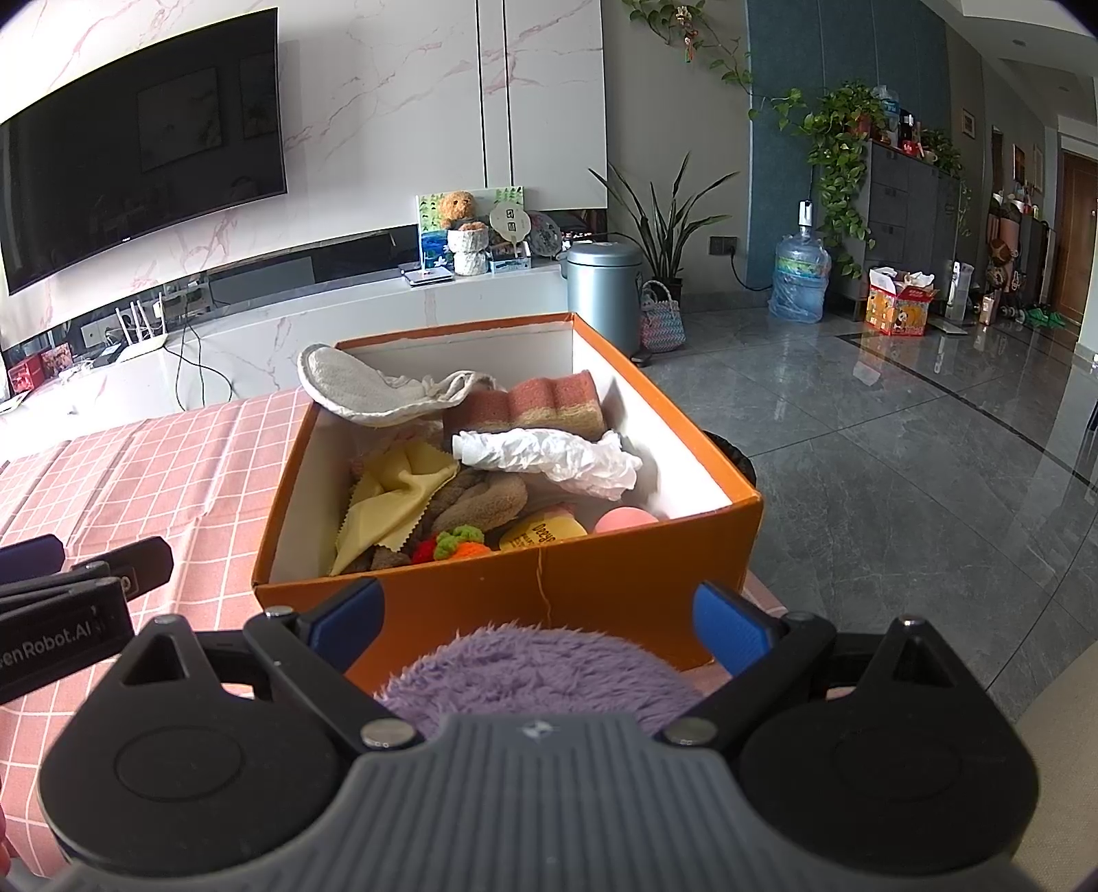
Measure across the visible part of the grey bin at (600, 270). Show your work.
Real size ~ 22.3 cm
Opposite edges: (568, 297), (639, 300)
Apparent size = sqrt((639 - 568)**2 + (300 - 297)**2) = 71 px
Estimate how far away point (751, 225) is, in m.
2.058
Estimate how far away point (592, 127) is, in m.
1.626
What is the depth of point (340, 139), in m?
1.362
